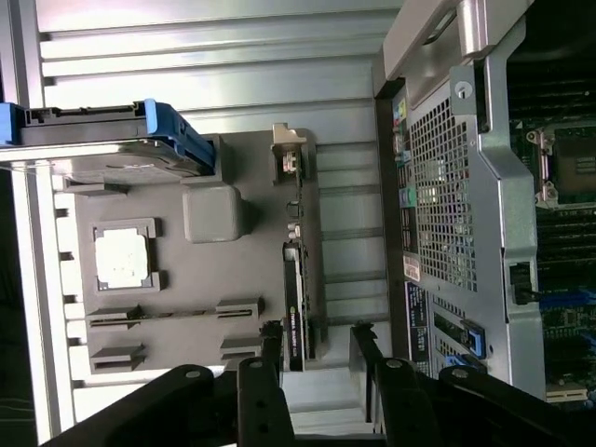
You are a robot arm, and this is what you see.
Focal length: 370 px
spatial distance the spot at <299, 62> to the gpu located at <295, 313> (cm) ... 22.3
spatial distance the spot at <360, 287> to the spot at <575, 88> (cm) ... 25.5
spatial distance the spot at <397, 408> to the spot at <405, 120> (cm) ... 25.2
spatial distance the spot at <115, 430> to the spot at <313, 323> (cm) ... 23.5
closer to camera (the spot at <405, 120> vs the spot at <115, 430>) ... spot at <115, 430>
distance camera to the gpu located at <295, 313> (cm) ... 25.8
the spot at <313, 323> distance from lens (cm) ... 30.0
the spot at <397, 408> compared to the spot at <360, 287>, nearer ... spot at <397, 408>
